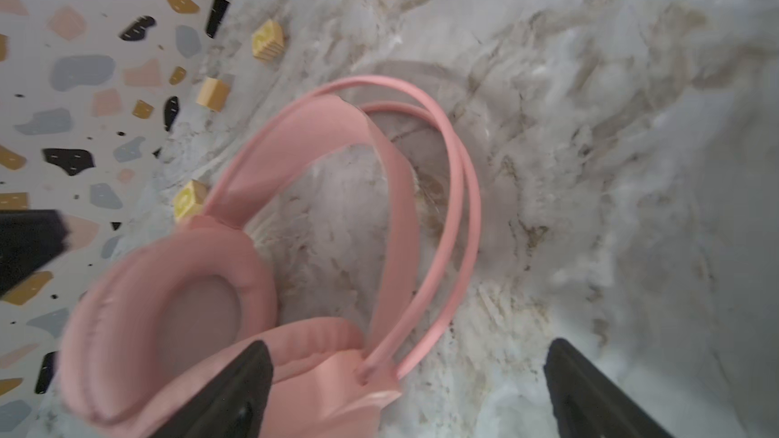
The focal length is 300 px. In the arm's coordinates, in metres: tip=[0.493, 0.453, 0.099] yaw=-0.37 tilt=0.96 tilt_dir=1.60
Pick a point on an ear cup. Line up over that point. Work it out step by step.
Ear cup: at (119, 375)
Where the gripper would land: (474, 339)
Error right in the image ~ -0.135 m
Error up in the image ~ -0.012 m
Image right, in the arm's axes = (cos(yaw), sin(yaw)) = (cos(-0.37), sin(-0.37)) = (0.932, -0.362)
Image up, in the arm's axes = (-sin(yaw), cos(yaw)) = (0.362, 0.932)
Move = error right * image right + error up * image up = -0.135 * (0.932, -0.362) + (-0.012) * (0.362, 0.932) = (-0.130, 0.038) m
Goal = tip + move = (0.493, 0.453) + (-0.130, 0.038) = (0.363, 0.491) m
Length of the move = sqrt((-0.130)**2 + 0.038**2) = 0.135 m
Lined up before the move (within 0.02 m)? 0.135 >= 0.02, so no
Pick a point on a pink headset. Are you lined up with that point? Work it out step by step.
Pink headset: at (336, 372)
Where the gripper would land: (474, 339)
Error right in the image ~ -0.033 m
Error up in the image ~ -0.006 m
Image right, in the arm's axes = (cos(yaw), sin(yaw)) = (cos(-0.37), sin(-0.37)) = (0.932, -0.362)
Image up, in the arm's axes = (-sin(yaw), cos(yaw)) = (0.362, 0.932)
Move = error right * image right + error up * image up = -0.033 * (0.932, -0.362) + (-0.006) * (0.362, 0.932) = (-0.033, 0.006) m
Goal = tip + move = (0.493, 0.453) + (-0.033, 0.006) = (0.460, 0.459) m
Length of the move = sqrt((-0.033)**2 + 0.006**2) = 0.034 m
Lined up (within 0.02 m)? 0.034 >= 0.02, so no
